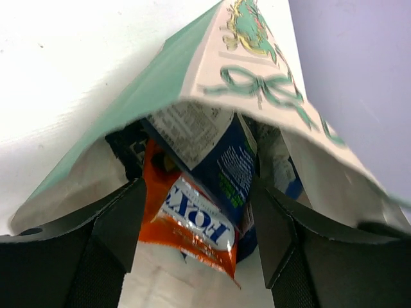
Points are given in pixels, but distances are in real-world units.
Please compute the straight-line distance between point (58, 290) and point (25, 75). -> approximately 8.9 in
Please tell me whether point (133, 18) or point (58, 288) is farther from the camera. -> point (133, 18)
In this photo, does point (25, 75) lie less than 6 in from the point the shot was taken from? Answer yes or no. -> no
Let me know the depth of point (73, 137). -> approximately 9.8 in
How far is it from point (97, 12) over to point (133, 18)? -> approximately 1.5 in
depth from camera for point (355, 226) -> approximately 4.5 in
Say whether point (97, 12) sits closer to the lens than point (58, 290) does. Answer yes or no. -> no
